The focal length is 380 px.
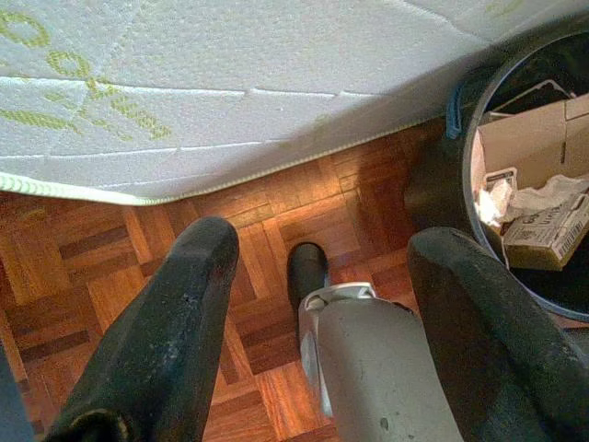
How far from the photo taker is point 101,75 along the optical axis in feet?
0.66

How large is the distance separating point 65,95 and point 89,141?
76 millimetres

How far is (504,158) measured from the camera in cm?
46.5

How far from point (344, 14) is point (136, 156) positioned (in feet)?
0.73

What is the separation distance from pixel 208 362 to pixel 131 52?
176 mm

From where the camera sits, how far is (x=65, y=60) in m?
0.18

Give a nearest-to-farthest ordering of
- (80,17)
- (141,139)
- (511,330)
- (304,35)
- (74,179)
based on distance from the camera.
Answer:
(511,330) < (80,17) < (304,35) < (141,139) < (74,179)

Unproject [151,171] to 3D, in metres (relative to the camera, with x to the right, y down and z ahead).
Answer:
(-0.160, -0.055, 0.408)

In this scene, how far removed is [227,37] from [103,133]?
0.433 feet

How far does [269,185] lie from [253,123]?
0.29 m

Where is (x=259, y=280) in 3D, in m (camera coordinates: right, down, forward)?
(-0.064, 0.102, 0.647)

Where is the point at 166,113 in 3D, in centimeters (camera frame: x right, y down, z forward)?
(-9.6, -8.0, 27.2)

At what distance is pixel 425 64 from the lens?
362 millimetres

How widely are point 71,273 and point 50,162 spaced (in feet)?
1.39

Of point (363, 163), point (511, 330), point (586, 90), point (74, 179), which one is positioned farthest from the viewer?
point (363, 163)

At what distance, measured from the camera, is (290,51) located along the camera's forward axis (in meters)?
0.24

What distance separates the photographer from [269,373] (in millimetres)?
652

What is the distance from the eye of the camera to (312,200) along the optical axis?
642 mm

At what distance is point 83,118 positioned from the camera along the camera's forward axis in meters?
0.24

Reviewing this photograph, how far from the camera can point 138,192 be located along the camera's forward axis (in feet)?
1.63

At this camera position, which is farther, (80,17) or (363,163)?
(363,163)

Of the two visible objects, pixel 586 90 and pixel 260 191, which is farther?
pixel 260 191
